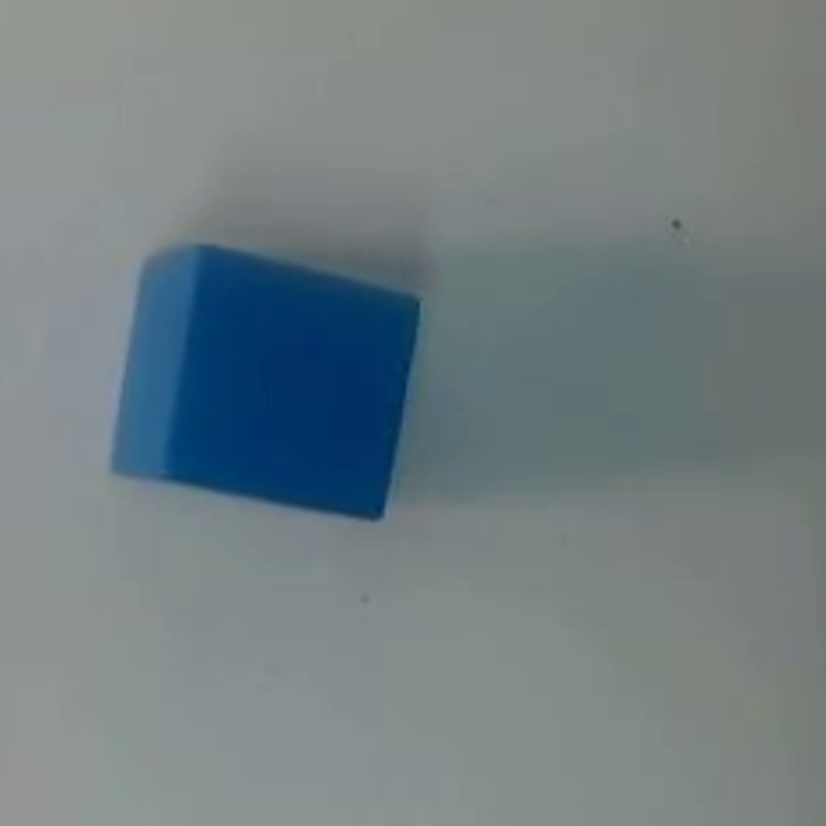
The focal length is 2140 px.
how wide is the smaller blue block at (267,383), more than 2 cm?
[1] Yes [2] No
1
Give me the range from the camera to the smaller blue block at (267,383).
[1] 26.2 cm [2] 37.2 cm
1
